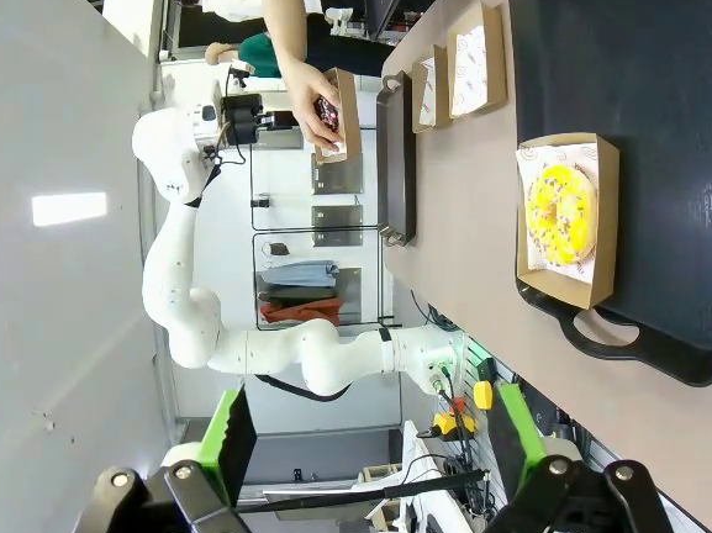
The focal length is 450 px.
Depth of pixel (157, 296) from the viewer? ~846 millimetres
Compute the norm of the vector from pixel (415, 158) to pixel (555, 142). ~565 millimetres
Is pixel (19, 270) nearer than 1000 millimetres to the camera or not? Answer yes or no. no
